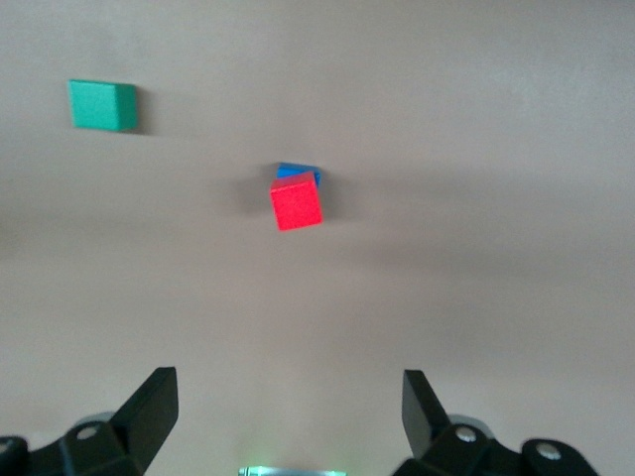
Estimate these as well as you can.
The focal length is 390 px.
What's the distance from my viewpoint to point (86, 417)? Round it.
Roughly 62 centimeters.
Point (519, 145) is how far from the camera? Round it.
Roughly 50 centimeters.
hey which is further back, point (334, 397) or point (296, 275)
Point (334, 397).
how far away is point (214, 48) from the camera in this shot
Round it.
Roughly 44 centimeters.
depth from camera for point (351, 289)
Round it.
Roughly 56 centimeters.
Give me the depth of point (331, 59). Round it.
Roughly 45 centimeters.
Report the point-to-point distance between point (86, 417) and point (331, 59). Round it.
Roughly 67 centimeters.
